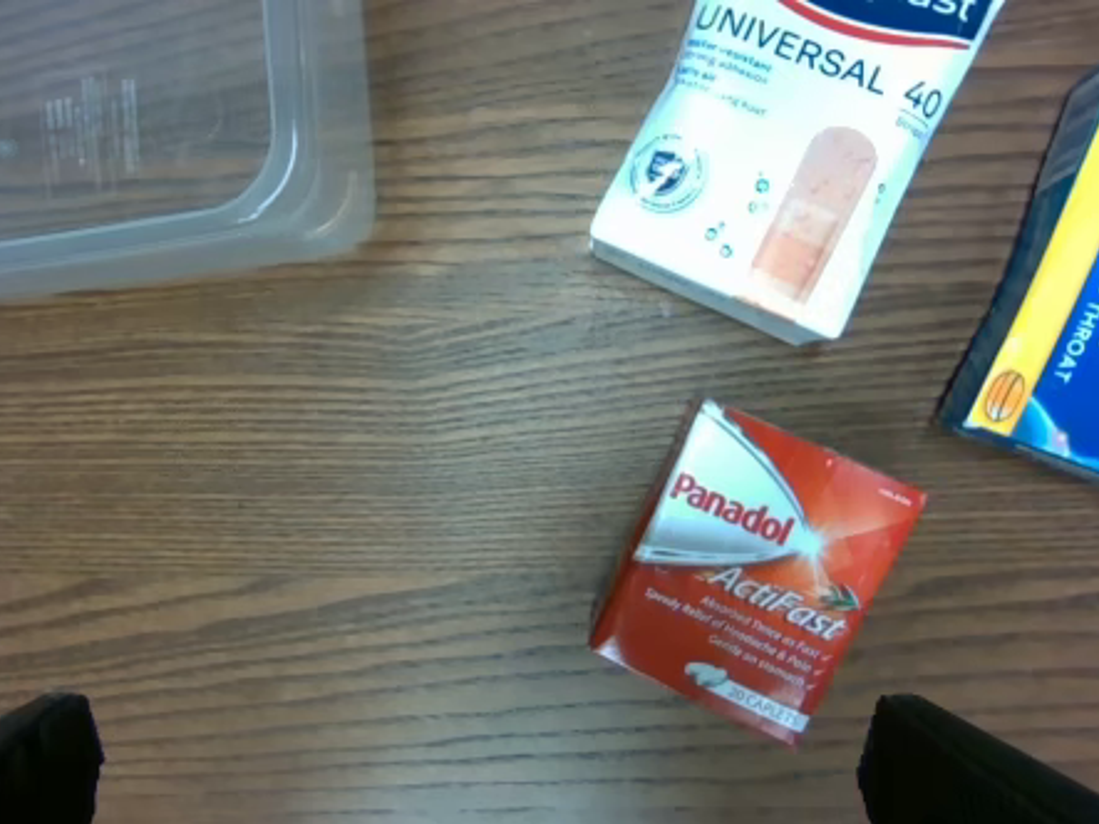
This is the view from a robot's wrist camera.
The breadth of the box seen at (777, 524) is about 7.0 cm.
